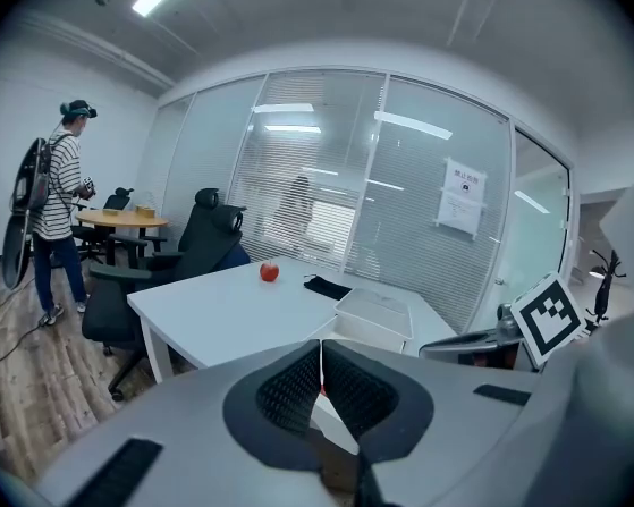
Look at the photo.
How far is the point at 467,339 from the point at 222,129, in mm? approximately 1975 mm
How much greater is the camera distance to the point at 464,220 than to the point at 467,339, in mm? approximately 763 mm
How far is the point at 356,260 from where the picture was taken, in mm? approximately 1123 mm
